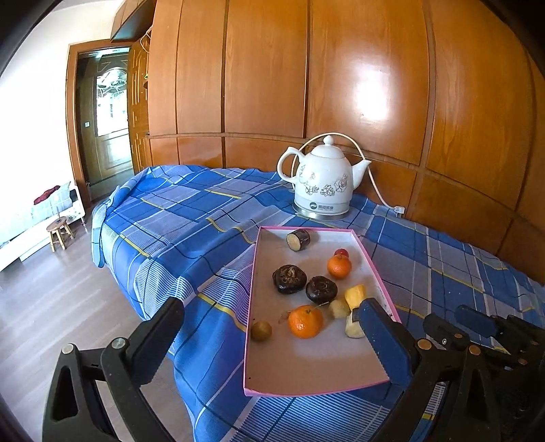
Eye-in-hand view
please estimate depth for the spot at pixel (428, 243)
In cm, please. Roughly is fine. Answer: Maybe 42 centimeters.
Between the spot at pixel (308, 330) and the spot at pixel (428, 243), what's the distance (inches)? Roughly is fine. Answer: 17 inches or so.
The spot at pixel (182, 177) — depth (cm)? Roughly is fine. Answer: 75 centimeters, roughly.
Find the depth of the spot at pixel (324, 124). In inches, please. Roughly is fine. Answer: It's roughly 23 inches from the lens.
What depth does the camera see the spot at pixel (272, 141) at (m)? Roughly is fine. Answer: 0.71 meters, roughly.
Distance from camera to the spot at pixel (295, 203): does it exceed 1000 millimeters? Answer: Nope.
